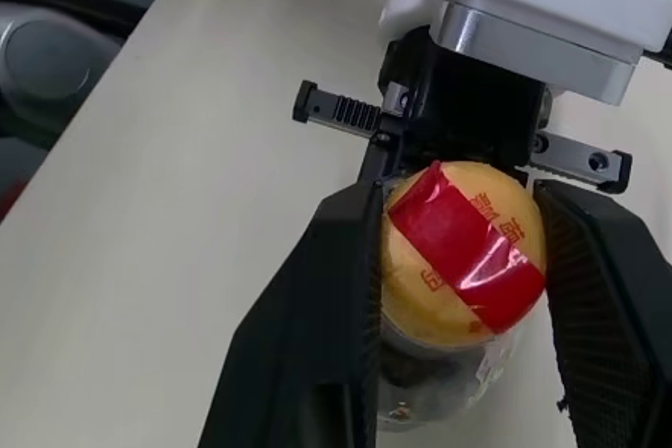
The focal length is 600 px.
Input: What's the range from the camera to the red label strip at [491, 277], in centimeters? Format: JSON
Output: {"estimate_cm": 8.3}
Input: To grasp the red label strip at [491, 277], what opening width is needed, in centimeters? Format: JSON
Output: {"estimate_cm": 1.0}
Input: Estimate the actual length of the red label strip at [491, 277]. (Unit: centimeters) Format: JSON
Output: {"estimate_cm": 2.4}
